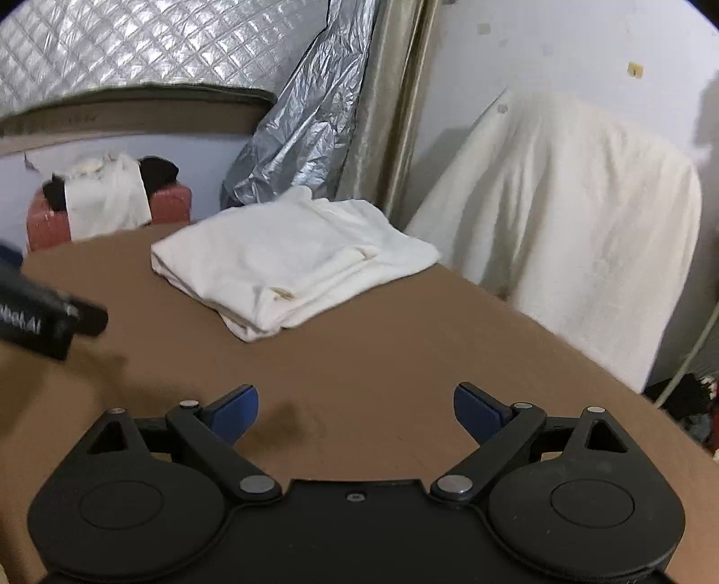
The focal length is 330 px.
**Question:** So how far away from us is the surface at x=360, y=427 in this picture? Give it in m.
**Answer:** 0.307

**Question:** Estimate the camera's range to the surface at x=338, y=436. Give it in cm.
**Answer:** 29.2

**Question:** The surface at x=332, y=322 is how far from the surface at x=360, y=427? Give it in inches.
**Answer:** 6.8

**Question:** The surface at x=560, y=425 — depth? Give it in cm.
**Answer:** 7.6

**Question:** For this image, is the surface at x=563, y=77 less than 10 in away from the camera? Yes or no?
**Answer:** No.

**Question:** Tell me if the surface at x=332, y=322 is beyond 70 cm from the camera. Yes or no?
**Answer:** No.

